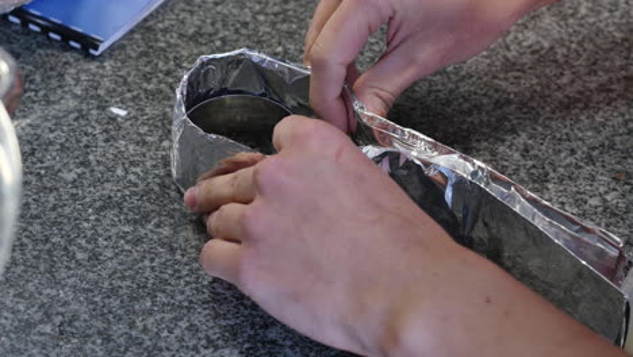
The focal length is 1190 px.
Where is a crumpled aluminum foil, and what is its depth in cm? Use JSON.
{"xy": [436, 191], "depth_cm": 71.8}
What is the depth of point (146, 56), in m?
0.848
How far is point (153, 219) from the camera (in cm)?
73.7
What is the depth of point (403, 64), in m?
0.785
